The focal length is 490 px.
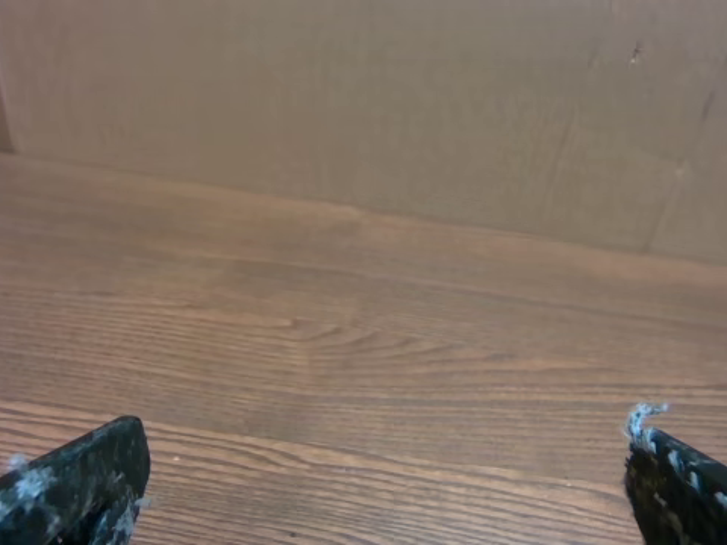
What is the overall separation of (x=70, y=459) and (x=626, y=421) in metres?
0.364

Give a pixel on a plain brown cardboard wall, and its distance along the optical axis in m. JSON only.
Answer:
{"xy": [362, 105], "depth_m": 0.568}

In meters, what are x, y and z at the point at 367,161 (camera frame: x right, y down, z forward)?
(0.005, -0.135, 0.601)

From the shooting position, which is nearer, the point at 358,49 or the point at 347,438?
the point at 347,438

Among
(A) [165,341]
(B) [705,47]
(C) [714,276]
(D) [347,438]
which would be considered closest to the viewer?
(D) [347,438]

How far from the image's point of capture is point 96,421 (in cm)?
30.3

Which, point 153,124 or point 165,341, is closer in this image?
point 165,341

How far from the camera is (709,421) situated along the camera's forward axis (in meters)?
0.351

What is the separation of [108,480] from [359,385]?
0.901 feet

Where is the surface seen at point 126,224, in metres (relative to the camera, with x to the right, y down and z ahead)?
(-0.243, -0.049, 0.522)

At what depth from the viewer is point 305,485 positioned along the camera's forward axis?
27.9cm

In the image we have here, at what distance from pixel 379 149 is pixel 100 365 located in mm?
381

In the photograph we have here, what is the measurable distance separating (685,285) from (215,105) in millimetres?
583

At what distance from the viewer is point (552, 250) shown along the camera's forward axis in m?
0.577

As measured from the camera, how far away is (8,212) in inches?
20.33

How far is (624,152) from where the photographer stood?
55.7cm

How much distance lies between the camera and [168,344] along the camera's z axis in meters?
0.370

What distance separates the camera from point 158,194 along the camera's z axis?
593mm
